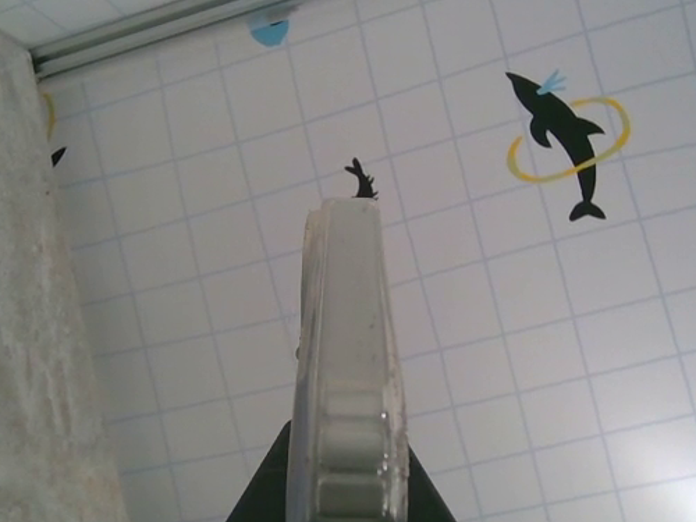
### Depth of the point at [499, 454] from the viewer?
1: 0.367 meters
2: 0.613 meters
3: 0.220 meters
2

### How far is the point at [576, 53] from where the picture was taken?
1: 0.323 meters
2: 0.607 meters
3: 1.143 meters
2

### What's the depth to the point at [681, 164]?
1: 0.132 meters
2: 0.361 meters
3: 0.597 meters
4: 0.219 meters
3

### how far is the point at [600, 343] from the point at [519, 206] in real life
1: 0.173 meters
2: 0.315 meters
1

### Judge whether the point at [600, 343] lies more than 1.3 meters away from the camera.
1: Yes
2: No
2

